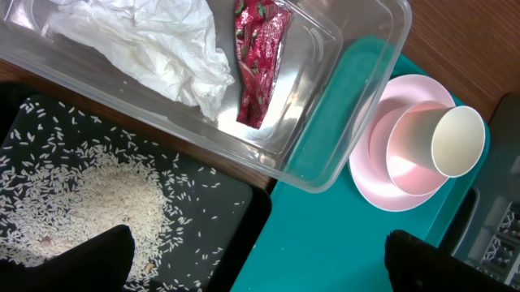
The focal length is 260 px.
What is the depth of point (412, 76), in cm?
33.5
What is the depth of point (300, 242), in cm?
35.5
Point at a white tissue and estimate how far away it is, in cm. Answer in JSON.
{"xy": [152, 35], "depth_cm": 23.3}
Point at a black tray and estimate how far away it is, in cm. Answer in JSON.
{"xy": [233, 234], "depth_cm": 32.5}
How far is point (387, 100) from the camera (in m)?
0.343
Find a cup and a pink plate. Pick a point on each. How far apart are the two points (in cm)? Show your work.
Cup: at (437, 140), depth ~ 28.8 cm
Pink plate: at (410, 89), depth ~ 34.9 cm
Gap in the image plane ~ 7.0 cm
Depth gap = 34.9 - 28.8 = 6.1 cm
Straight-line distance = sqrt(gap in the image plane**2 + depth gap**2) = sqrt(7.0**2 + 6.1**2) = 9.3 cm
